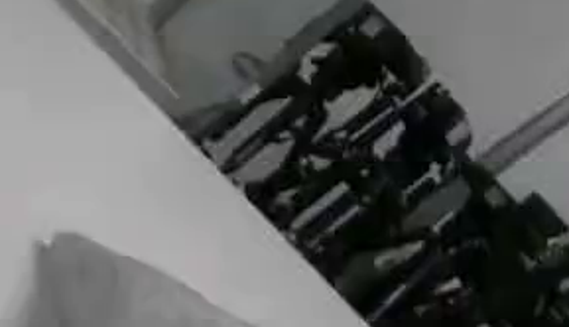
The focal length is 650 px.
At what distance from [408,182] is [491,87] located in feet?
2.19

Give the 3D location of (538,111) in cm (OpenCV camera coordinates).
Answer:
(71.6, -14.0, 202.2)

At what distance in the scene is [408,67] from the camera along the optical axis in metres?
1.10

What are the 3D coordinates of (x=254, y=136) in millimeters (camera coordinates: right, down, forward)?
(-56, -45, 1163)

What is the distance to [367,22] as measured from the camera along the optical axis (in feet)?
4.01

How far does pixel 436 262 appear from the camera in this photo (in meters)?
1.51

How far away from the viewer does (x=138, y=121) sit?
50.4cm

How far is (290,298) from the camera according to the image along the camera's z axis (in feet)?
1.79

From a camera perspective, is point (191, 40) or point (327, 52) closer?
point (191, 40)

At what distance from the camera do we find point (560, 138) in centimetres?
208.8

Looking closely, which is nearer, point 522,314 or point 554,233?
point 522,314

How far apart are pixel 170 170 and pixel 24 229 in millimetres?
236

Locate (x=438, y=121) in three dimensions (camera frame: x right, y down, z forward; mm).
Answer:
(292, -78, 1347)

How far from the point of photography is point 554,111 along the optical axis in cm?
202.7

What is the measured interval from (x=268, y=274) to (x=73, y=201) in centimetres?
24.7

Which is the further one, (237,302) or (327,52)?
(327,52)

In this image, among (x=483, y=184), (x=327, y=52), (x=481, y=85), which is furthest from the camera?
(x=481, y=85)

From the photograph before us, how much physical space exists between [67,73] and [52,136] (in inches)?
4.09

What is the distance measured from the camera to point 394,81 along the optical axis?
1113mm

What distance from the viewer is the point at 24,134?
12.44 inches

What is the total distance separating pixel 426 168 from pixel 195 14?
22.13 inches

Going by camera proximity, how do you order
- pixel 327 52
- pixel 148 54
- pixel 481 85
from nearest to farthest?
pixel 148 54, pixel 327 52, pixel 481 85

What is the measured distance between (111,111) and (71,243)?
20.4 cm
